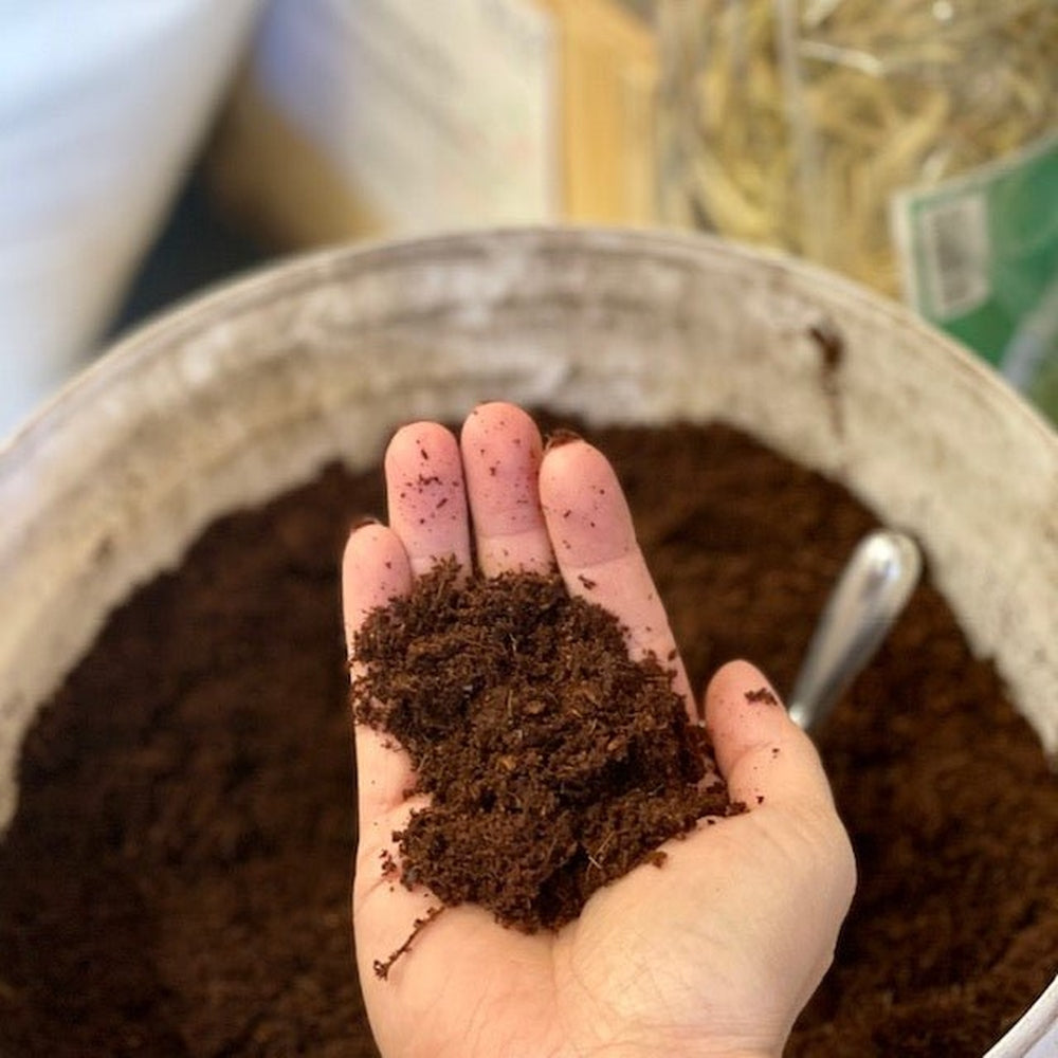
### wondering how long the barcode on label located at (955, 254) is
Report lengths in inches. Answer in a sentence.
The overall length of the barcode on label located at (955, 254) works out to 1.8 in.

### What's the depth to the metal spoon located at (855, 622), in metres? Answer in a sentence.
The metal spoon located at (855, 622) has a depth from the camera of 0.689 m.

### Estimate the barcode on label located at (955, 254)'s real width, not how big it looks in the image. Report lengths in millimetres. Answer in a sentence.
A grasp on the barcode on label located at (955, 254) requires a jaw opening of about 26 mm.

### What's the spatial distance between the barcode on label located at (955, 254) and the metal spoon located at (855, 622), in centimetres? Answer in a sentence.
The barcode on label located at (955, 254) and the metal spoon located at (855, 622) sit about 17.2 cm from each other.

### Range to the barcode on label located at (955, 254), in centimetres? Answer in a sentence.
From where the picture was taken, the barcode on label located at (955, 254) is about 77.6 cm away.

